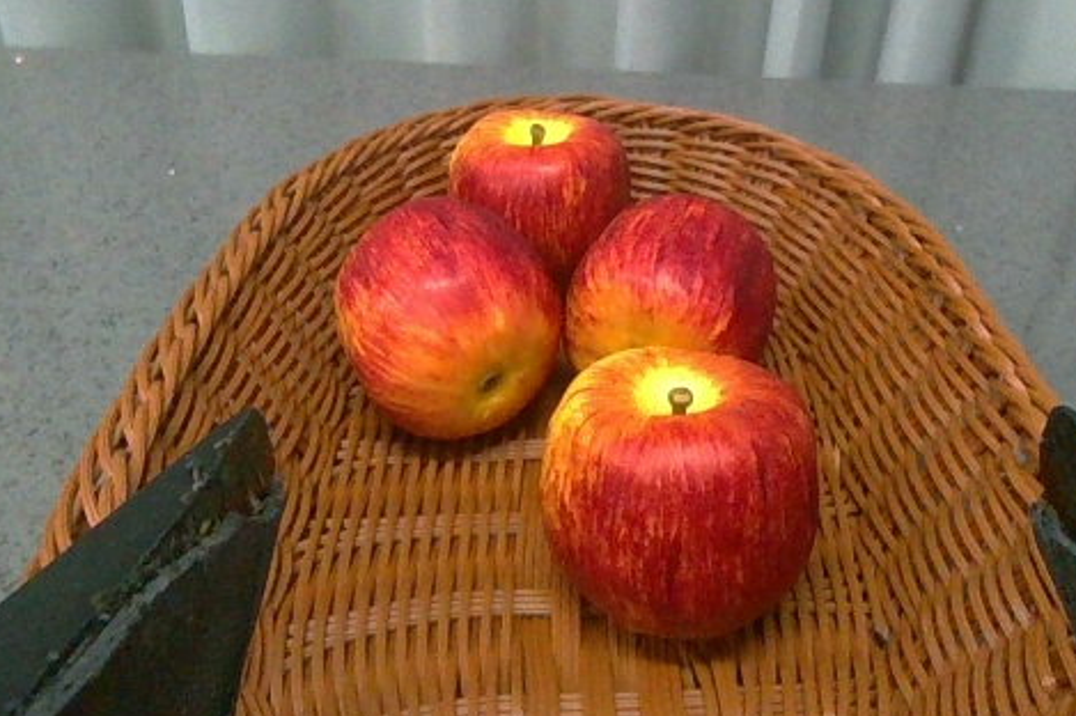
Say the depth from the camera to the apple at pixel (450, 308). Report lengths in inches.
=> Somewhere near 10.4 inches.
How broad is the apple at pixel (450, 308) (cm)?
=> Close to 6.6 centimeters.
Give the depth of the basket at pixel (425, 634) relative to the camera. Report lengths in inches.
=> Estimated at 9.3 inches.
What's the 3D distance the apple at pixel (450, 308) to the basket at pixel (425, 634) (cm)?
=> It's about 8.7 centimeters.
